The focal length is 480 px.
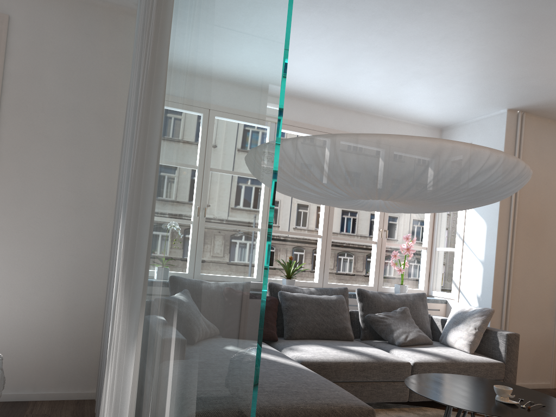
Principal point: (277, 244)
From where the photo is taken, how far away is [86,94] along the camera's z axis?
3.35 metres

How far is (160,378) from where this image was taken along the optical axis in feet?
5.45

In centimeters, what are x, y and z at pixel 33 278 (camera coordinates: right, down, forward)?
(-165, 23, 324)

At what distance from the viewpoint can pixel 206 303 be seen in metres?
1.15

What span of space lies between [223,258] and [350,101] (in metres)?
4.30

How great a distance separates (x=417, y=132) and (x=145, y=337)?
14.4 ft

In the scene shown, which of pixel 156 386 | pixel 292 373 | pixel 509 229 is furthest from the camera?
pixel 509 229

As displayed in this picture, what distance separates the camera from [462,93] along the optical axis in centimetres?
447

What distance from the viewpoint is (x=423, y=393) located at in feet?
8.31

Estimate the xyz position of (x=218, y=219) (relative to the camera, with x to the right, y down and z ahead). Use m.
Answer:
(-0.14, -0.06, 1.12)

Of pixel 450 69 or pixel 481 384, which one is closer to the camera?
pixel 481 384

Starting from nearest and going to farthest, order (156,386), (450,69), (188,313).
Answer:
(188,313) < (156,386) < (450,69)

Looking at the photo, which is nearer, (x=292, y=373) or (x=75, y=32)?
(x=292, y=373)

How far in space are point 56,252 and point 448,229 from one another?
5684cm

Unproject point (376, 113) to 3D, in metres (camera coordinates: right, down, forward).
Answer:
(1.08, -1.45, 5.31)

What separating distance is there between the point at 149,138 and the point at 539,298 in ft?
15.1

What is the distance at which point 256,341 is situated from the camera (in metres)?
0.80

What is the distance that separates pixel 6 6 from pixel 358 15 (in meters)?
2.33

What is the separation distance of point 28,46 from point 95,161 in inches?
33.4

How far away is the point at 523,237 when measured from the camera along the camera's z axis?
4.88m

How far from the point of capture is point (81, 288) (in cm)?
335

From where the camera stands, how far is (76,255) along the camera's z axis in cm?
334

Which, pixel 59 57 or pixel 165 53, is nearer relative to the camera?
pixel 165 53
